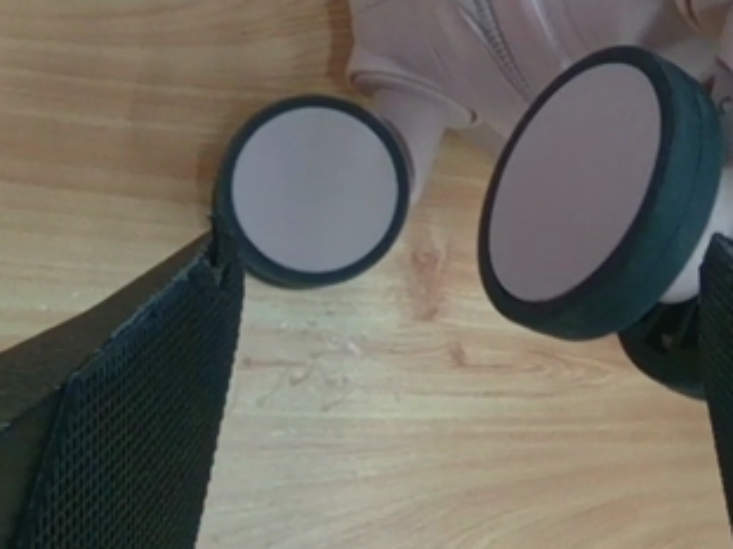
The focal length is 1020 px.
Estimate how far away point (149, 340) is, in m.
0.11
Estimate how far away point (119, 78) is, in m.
0.31
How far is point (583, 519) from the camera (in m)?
0.38
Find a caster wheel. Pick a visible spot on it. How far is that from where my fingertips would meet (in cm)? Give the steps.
Where the fingertips would meet: at (468, 255), depth: about 14.9 cm
Caster wheel: at (317, 177), depth: about 29.0 cm
Ahead = object depth - fingertip depth = 29.0 - 14.9 = 14.1 cm
Right of the fingertips: about -4.4 cm
Down from the fingertips: about -0.5 cm
Straight-line distance = sqrt(ahead^2 + right^2 + down^2) = sqrt(14.1^2 + (-4.4)^2 + (-0.5)^2) = 14.8 cm
